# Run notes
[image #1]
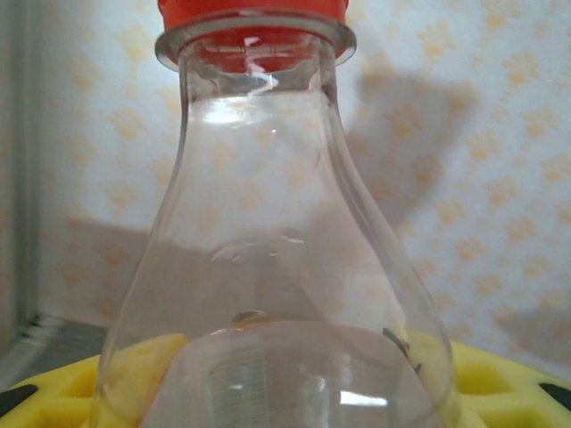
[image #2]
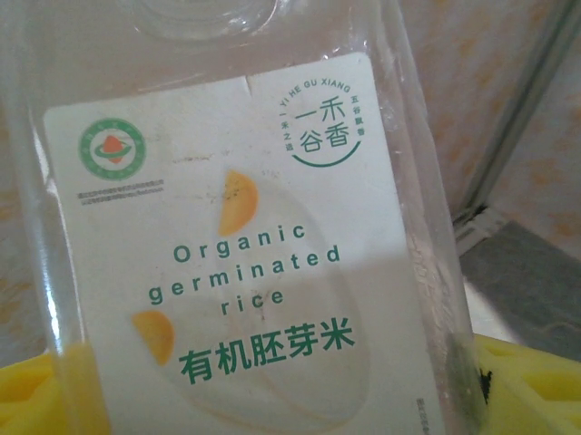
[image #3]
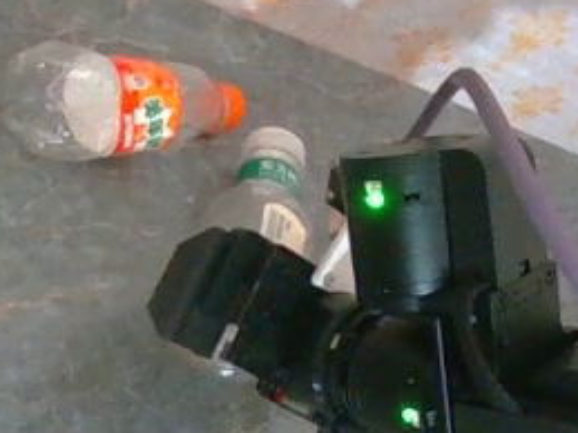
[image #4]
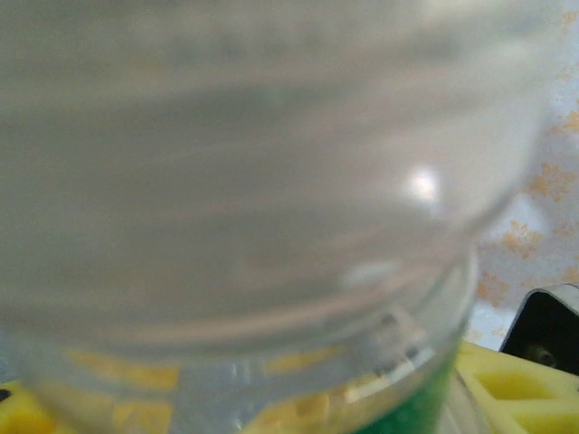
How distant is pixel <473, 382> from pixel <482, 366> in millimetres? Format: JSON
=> {"value_mm": 7}
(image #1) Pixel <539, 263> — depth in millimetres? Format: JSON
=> {"value_mm": 669}
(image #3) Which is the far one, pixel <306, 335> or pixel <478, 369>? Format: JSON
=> {"value": "pixel <306, 335>"}
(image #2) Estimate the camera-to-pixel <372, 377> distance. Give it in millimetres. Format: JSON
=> {"value_mm": 66}
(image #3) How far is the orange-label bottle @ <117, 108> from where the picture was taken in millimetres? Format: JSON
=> {"value_mm": 477}
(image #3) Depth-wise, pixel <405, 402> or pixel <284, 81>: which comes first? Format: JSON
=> {"value": "pixel <405, 402>"}
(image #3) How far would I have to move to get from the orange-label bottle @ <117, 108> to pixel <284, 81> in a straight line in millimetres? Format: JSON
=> {"value_mm": 207}
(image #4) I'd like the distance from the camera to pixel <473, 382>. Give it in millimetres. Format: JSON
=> {"value_mm": 66}
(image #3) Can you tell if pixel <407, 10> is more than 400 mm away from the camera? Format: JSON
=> {"value": true}
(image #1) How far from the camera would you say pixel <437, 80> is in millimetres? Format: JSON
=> {"value_mm": 538}
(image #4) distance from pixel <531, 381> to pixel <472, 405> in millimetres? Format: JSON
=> {"value_mm": 15}
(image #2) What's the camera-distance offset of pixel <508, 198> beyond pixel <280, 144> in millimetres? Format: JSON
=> {"value_mm": 583}
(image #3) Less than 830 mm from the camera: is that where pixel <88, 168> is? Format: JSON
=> {"value": true}
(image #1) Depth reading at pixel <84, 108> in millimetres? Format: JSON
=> {"value_mm": 549}
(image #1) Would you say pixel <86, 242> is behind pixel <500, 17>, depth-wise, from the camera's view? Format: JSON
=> {"value": true}
